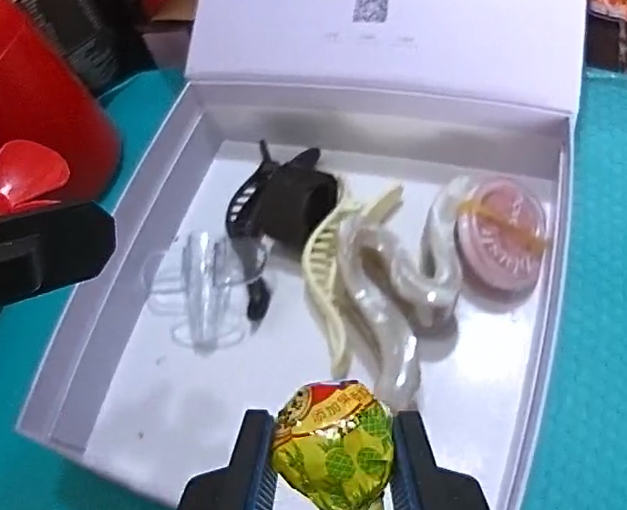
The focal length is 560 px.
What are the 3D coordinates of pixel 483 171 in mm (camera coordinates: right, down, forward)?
(95, -47, 304)

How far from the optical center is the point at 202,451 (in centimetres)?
26.4

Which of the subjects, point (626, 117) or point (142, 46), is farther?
point (142, 46)

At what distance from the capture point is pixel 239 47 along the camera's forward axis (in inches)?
12.06

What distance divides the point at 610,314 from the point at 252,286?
0.182m

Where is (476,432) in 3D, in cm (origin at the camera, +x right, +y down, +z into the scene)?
(7.3, 8.0, 23.7)

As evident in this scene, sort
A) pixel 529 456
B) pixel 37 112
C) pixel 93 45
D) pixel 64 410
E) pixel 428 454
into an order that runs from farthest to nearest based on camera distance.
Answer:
pixel 93 45
pixel 37 112
pixel 64 410
pixel 529 456
pixel 428 454

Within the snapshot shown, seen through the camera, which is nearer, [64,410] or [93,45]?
[64,410]

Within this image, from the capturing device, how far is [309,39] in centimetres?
29.0

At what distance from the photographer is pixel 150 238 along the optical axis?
0.313 m

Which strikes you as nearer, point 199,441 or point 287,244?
point 199,441

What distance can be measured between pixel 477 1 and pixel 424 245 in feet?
0.422

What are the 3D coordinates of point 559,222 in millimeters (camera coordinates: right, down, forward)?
(112, -16, 241)

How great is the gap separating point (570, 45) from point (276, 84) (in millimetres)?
157

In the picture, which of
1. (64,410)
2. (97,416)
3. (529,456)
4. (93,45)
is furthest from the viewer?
(93,45)

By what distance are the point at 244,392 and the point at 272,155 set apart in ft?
0.484

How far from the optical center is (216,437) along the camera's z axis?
0.267 meters

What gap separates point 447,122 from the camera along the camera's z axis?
0.927 feet

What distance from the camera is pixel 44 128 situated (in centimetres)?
31.8

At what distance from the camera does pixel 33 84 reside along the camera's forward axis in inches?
11.79

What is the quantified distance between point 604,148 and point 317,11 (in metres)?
0.181

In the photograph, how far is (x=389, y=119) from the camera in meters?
0.297

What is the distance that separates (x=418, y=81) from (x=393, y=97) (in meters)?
0.017
